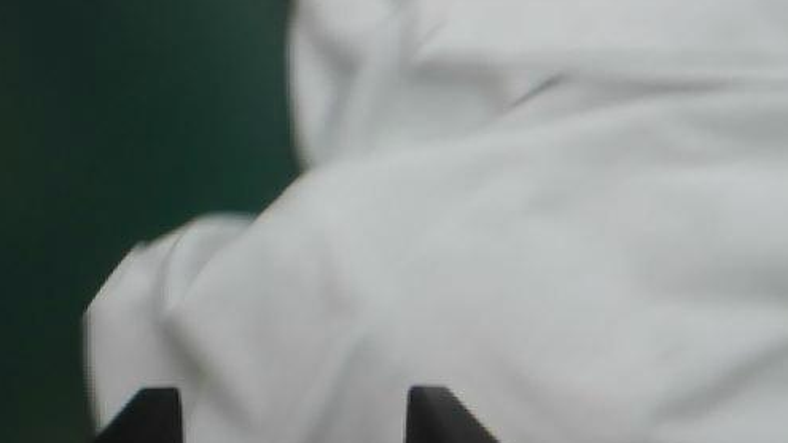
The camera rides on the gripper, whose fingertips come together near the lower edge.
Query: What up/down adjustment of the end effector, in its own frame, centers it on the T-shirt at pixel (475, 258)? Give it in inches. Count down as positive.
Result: 1.1
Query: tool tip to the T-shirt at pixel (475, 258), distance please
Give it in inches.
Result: 6.1
